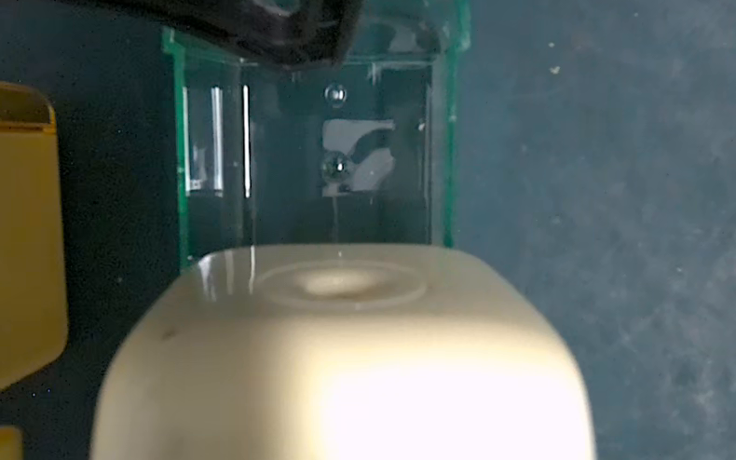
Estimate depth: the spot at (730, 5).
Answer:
roughly 0.127m
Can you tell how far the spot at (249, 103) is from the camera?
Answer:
roughly 0.139m
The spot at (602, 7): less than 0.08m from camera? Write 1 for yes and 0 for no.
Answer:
0
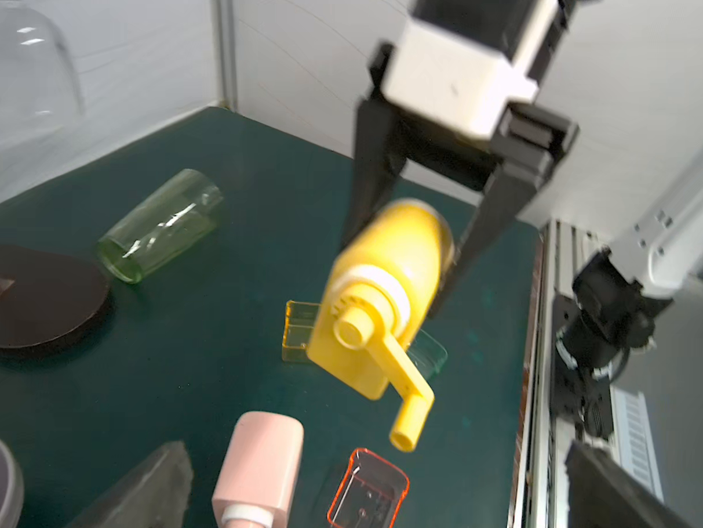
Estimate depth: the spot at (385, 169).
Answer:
roughly 0.197m
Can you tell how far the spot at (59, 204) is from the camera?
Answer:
roughly 0.577m
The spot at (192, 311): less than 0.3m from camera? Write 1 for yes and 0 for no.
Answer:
0
